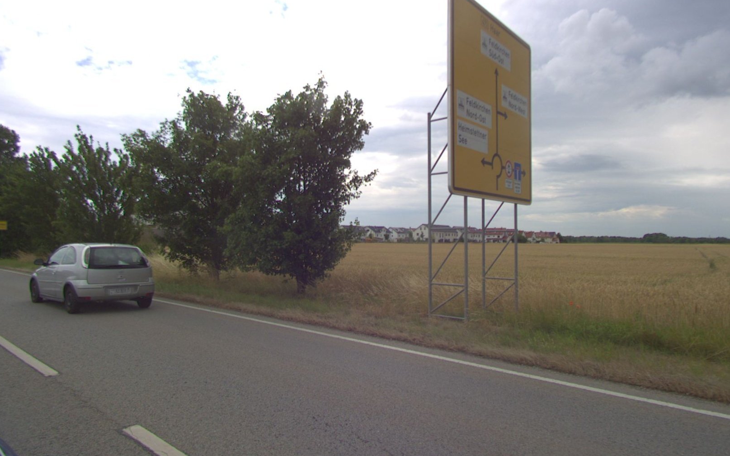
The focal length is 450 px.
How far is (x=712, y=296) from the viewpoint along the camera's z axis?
9.61 m

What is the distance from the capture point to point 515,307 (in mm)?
10285

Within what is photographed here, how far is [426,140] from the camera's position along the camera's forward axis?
27.9ft

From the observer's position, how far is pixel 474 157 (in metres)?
8.14

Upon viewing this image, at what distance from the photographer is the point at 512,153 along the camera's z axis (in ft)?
30.7

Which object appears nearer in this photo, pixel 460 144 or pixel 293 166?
pixel 460 144

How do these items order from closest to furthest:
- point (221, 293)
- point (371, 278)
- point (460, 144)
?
point (460, 144) → point (221, 293) → point (371, 278)

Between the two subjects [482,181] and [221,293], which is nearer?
[482,181]

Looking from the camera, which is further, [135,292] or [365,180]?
[365,180]

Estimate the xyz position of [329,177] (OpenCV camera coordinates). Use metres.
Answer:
(-0.97, -1.33, 12.22)

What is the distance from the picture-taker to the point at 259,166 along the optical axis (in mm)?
11431

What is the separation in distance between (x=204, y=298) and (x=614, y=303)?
9.49m

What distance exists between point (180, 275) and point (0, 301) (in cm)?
572

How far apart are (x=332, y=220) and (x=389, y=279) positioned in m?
4.69

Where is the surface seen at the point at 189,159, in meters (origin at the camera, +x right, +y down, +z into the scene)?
(-5.80, -2.19, 14.80)

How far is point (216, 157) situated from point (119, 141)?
3.88 m

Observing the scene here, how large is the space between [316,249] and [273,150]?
9.89ft

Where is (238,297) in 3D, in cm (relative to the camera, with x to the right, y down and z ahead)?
(-312, 168, 1110)

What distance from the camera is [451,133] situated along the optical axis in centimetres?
759

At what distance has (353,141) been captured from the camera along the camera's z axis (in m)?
12.1

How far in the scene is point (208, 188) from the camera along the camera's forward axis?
46.1 feet

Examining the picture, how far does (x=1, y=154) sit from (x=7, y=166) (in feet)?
9.33

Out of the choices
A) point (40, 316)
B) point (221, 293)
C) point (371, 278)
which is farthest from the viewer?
point (371, 278)
